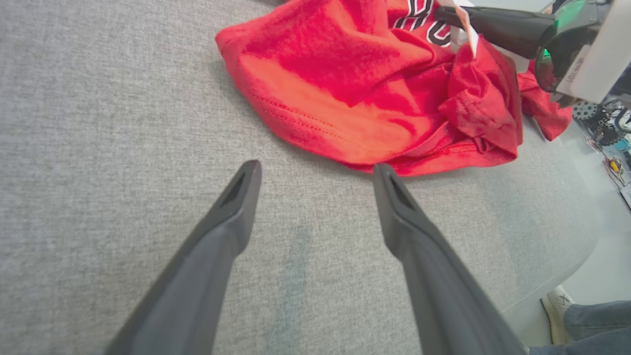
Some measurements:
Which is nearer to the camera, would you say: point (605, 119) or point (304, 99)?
point (304, 99)

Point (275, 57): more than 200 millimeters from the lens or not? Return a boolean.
false

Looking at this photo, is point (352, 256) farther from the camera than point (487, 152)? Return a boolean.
false

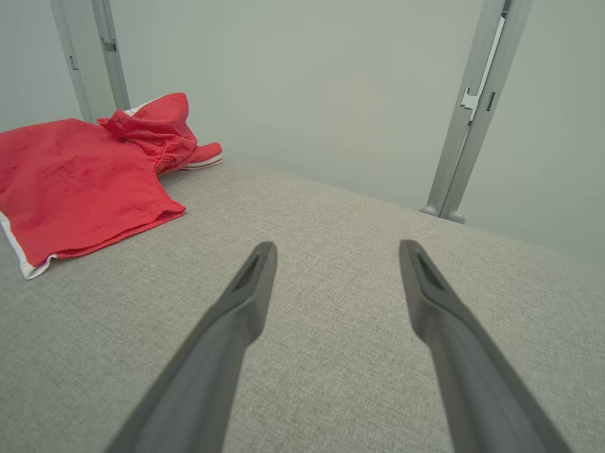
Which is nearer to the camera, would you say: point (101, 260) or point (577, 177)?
point (101, 260)

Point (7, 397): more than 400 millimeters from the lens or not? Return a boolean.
false

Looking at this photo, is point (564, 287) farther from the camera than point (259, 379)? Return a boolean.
true

